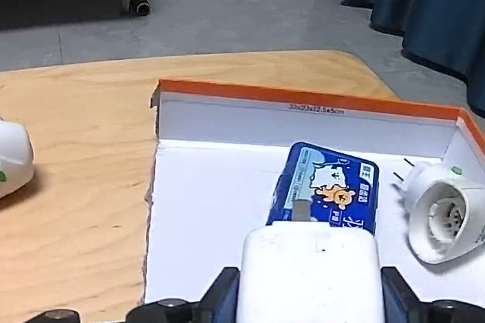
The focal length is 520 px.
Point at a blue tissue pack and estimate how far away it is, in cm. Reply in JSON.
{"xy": [327, 191], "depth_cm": 29.3}
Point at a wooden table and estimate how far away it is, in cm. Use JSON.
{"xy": [71, 120], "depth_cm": 34.6}
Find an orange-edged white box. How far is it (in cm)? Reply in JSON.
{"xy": [481, 141], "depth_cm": 35.6}
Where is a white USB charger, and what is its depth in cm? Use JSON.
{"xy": [308, 301], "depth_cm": 13.2}
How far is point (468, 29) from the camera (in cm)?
133.3
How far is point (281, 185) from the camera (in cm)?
28.9
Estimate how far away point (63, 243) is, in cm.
26.5
